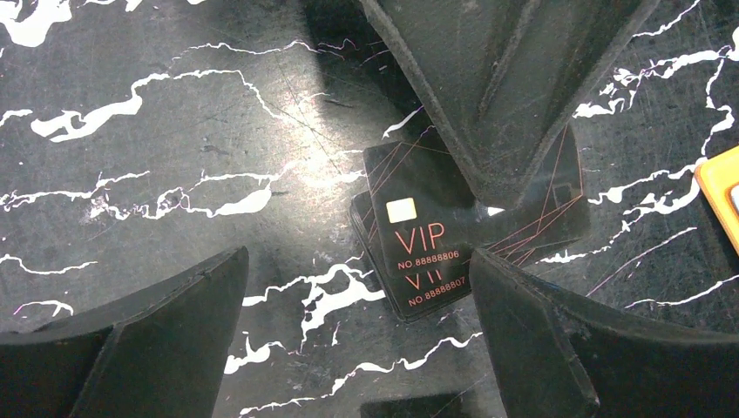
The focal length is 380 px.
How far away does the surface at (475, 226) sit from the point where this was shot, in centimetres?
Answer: 15.3 cm
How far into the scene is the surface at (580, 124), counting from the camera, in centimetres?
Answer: 16.9 cm
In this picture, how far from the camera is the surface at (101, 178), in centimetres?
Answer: 17.2 cm
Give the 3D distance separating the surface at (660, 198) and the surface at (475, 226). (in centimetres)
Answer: 9.1 cm
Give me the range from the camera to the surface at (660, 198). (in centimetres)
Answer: 16.9 cm
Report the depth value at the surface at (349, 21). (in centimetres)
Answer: 17.0 cm
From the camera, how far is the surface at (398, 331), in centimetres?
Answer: 17.2 cm
